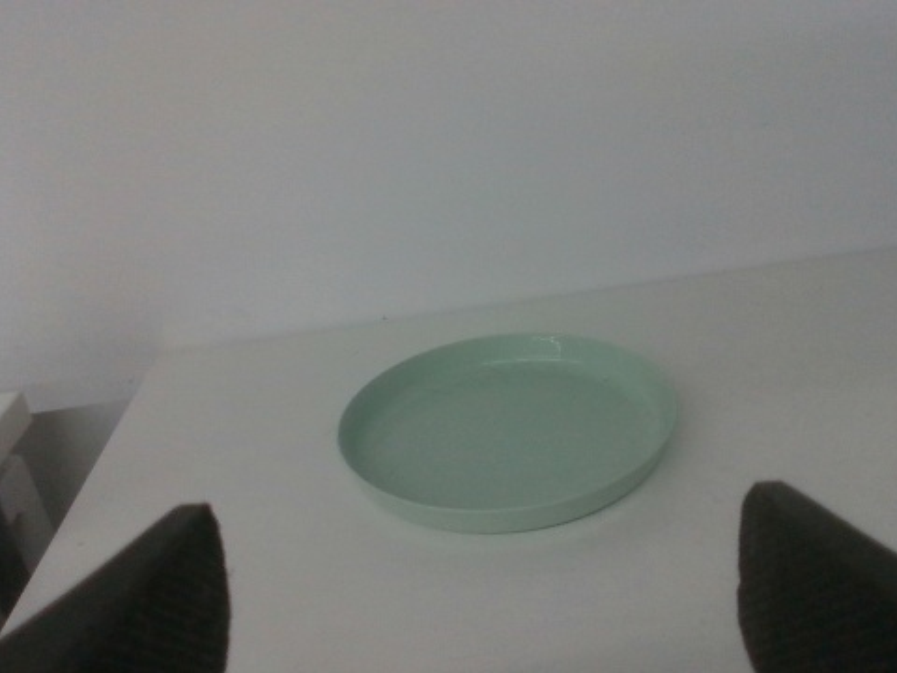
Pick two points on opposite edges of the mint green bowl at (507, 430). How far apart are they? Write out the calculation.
Real size ≈ 17.6 cm
Edge pixels: (339, 433), (668, 433)
Size in the image = 668 − 339 = 329 px
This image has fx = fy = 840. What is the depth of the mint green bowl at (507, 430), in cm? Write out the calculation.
Distance from the camera = focal length × real size / size in the image = 840 × 17.6 / 329 = 44.9 cm
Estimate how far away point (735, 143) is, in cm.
58.9
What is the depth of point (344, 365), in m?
0.58
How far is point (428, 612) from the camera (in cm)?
34.7
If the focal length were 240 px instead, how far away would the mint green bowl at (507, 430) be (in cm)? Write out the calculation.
Distance from the camera = focal length × real size / size in the image = 240 × 17.6 / 329 = 12.8 cm
